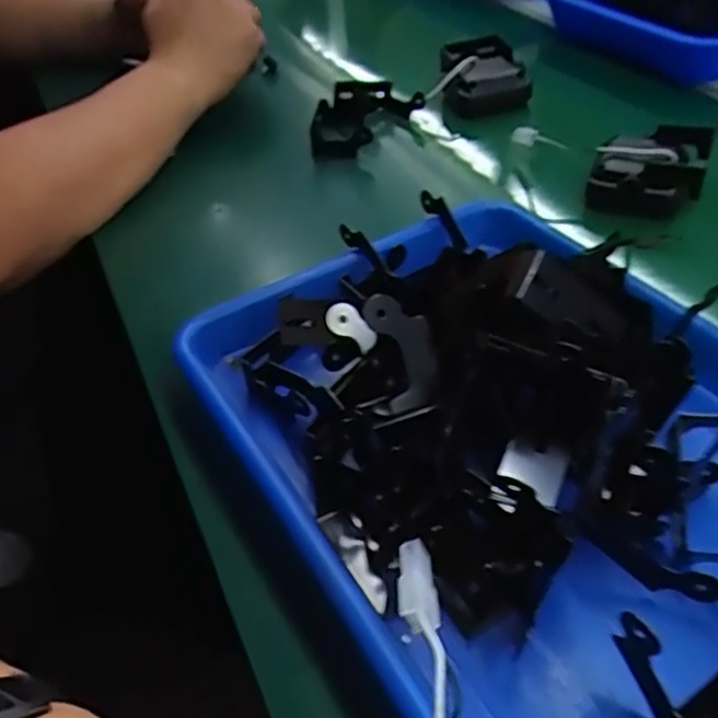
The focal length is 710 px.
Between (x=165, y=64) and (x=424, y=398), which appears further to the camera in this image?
(x=165, y=64)

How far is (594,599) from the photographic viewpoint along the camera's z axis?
29.4cm

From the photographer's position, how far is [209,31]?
602 millimetres

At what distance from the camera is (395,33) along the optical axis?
3.576 ft

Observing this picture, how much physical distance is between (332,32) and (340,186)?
6.249ft

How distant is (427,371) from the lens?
1.003ft

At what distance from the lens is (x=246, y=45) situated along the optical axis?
0.64 meters

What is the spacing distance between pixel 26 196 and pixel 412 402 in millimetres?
383

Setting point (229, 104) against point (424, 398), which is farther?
point (229, 104)

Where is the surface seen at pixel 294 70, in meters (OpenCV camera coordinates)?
(-0.066, -0.297, 0.736)

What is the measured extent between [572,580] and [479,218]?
25.2 cm

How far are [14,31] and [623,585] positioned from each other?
89.0 cm

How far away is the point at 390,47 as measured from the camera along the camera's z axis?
109.3 cm

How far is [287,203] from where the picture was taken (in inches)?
23.59

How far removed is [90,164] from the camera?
55.4 centimetres

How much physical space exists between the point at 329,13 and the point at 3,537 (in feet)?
6.46

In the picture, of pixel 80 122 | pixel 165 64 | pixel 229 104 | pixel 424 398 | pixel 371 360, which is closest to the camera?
pixel 424 398

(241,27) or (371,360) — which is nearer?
(371,360)

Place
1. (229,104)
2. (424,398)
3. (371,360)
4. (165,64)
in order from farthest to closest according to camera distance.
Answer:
(229,104)
(165,64)
(371,360)
(424,398)

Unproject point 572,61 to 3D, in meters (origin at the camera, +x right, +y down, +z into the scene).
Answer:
(0.239, -0.333, 0.799)

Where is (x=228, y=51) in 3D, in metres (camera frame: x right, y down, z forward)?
(-0.115, -0.270, 0.628)

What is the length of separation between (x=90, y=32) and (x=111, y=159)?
0.40 m

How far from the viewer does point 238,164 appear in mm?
610
